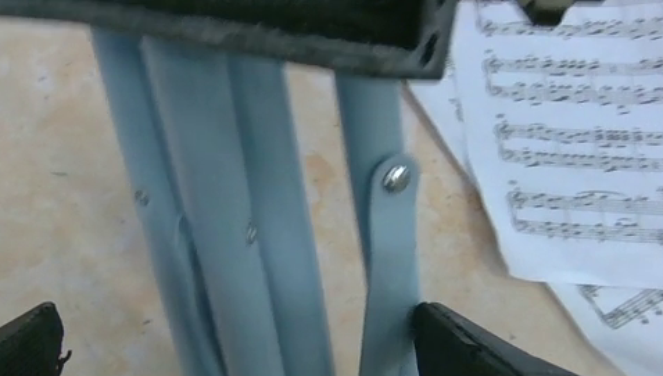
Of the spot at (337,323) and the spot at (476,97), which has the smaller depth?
The spot at (337,323)
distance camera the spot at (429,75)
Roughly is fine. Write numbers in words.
Seven centimetres
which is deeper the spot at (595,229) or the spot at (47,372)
The spot at (595,229)
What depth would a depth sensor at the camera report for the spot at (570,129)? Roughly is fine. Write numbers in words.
Thirty-four centimetres
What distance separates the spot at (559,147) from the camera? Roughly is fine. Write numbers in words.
Thirty-three centimetres
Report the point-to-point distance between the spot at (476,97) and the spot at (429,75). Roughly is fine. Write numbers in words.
Twenty-eight centimetres
